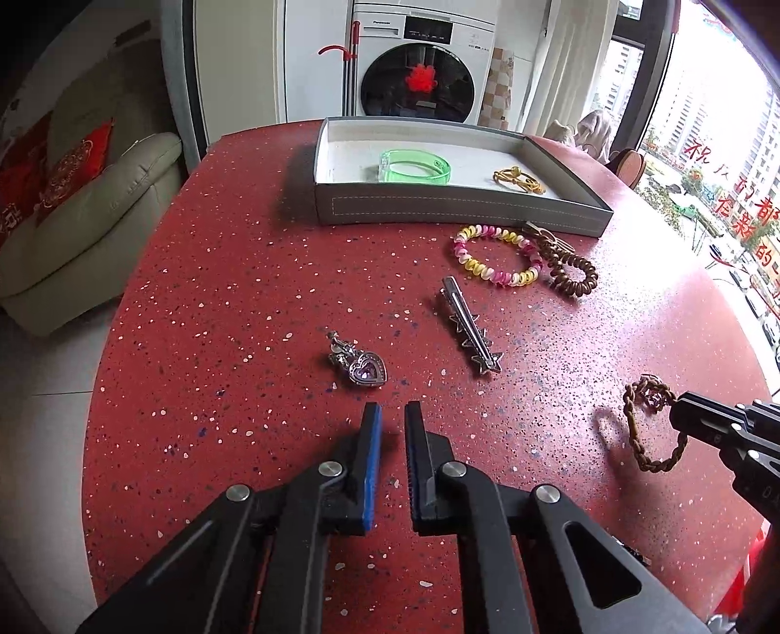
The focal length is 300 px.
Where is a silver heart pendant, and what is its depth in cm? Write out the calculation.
Pixel: (365, 368)
Edges: (330, 350), (386, 381)
Size in pixels = sqrt((386 - 330)^2 + (381 - 350)^2) = 64 px
Real size ≈ 3.4 cm
Depth = focal length * real size / size in pixels = 300 * 3.4 / 64 = 15.9 cm
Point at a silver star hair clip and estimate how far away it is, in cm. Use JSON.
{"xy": [470, 332], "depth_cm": 16.2}
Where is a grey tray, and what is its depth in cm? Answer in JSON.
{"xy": [458, 208], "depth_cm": 22.1}
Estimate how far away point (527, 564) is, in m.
0.055
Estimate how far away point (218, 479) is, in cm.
11.3
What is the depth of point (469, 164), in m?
0.312
